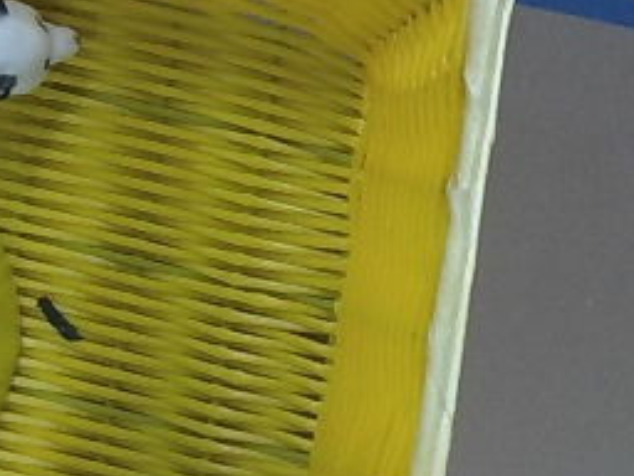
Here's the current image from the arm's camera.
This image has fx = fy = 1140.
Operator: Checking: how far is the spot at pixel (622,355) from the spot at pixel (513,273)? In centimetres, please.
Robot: 4.2 centimetres.
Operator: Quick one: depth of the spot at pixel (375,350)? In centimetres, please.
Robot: 31.6 centimetres.
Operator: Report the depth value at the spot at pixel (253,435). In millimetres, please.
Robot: 350 millimetres.
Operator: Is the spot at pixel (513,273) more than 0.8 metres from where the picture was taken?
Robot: Nope.
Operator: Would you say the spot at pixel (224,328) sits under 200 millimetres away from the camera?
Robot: Nope.
